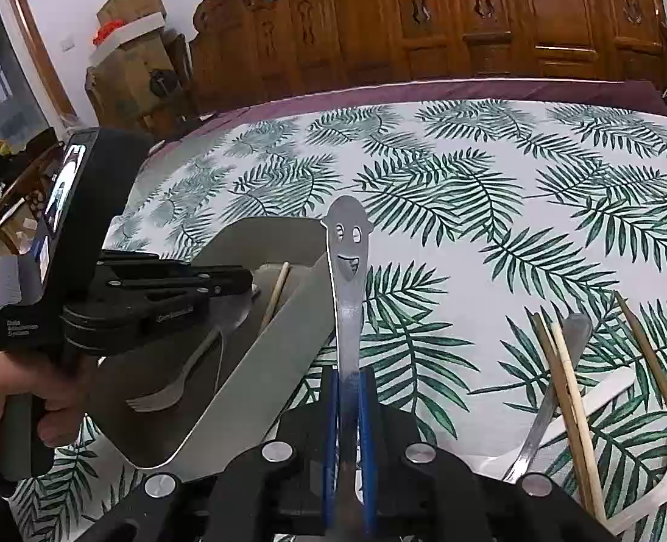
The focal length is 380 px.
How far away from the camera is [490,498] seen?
6.5 centimetres

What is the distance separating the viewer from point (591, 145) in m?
0.351

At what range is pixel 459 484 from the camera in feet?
0.214

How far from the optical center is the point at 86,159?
0.430 ft

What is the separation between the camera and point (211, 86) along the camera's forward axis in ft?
5.759

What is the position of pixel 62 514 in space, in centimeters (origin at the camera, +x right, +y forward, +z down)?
(-22.3, 19.5, 19.3)

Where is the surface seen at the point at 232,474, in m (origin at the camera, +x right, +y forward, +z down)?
(-0.022, 0.069, 0.043)

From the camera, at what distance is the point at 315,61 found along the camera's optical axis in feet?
4.444

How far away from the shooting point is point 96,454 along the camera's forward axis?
0.237 m

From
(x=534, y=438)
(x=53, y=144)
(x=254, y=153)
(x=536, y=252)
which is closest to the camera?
(x=534, y=438)

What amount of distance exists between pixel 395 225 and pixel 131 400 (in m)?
0.269

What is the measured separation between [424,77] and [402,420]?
51.00 inches

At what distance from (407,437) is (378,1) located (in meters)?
1.427

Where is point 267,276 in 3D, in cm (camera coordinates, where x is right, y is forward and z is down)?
(-6.0, 33.5, 0.5)

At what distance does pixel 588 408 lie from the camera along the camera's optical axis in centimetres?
15.4

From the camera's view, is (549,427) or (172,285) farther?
(172,285)

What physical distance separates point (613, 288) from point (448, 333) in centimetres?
12.6

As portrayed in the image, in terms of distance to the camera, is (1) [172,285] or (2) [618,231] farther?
(2) [618,231]

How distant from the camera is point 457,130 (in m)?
0.466

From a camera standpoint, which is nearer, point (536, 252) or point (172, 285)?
point (172, 285)

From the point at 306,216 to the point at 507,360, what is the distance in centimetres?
26.6

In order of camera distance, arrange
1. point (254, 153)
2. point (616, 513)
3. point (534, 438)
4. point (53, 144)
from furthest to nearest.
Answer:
point (53, 144) > point (254, 153) > point (534, 438) > point (616, 513)

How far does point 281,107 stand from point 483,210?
4.171ft
